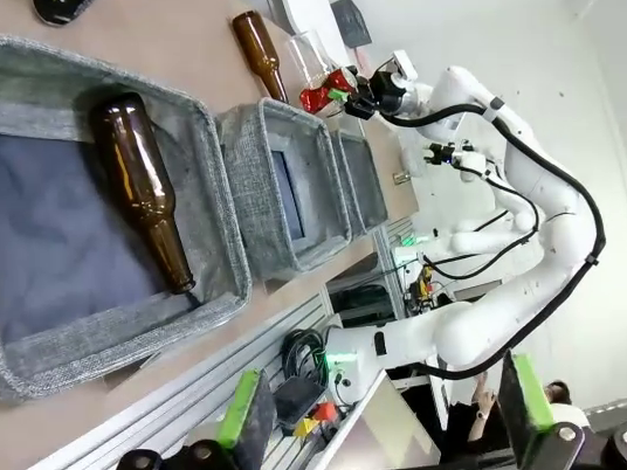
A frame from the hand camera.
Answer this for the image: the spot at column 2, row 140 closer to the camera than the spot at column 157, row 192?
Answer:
yes
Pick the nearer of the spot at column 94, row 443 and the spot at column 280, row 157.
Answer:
spot at column 94, row 443
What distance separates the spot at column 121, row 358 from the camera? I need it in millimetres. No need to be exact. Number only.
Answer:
250
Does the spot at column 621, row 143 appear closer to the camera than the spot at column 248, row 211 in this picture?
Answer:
no
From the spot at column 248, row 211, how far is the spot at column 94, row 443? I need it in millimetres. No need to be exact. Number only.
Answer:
340
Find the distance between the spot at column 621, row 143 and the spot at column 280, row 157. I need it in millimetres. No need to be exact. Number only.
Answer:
3341
